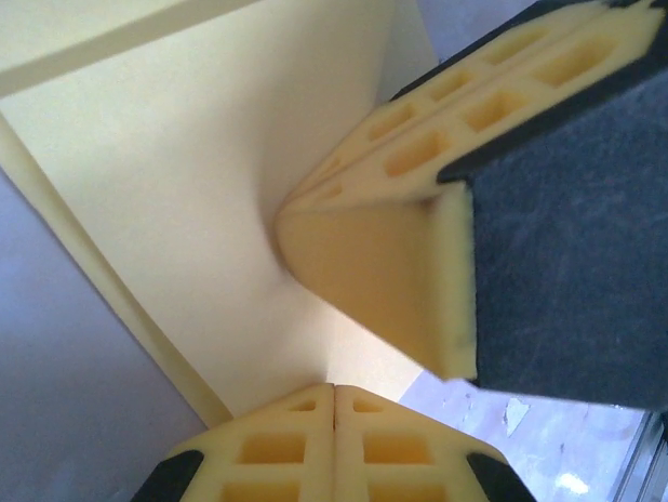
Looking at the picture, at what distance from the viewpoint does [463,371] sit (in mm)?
63

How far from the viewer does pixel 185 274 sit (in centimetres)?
7.5

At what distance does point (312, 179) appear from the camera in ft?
0.278

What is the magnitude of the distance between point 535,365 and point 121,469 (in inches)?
2.69

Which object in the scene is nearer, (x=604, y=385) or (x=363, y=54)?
(x=604, y=385)

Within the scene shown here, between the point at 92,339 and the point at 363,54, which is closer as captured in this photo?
the point at 92,339

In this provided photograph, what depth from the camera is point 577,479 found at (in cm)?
18.3

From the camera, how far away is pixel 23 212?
0.197 feet

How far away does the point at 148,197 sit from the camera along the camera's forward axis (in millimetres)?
70

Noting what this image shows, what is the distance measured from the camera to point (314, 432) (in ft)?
0.231

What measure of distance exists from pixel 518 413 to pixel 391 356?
0.071 metres

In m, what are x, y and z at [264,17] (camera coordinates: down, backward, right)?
(-0.045, -0.082, -0.014)

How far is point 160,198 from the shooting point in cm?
7.2

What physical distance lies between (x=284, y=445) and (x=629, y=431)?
0.746ft

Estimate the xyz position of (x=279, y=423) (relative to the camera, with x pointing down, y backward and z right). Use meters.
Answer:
(0.030, -0.073, -0.009)

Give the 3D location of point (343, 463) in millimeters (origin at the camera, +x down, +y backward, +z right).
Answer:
(31, -62, 1)

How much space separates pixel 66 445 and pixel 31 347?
16 mm

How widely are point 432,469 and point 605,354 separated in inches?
1.17

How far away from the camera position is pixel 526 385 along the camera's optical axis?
6.4 cm

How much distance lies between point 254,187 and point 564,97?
0.054 metres
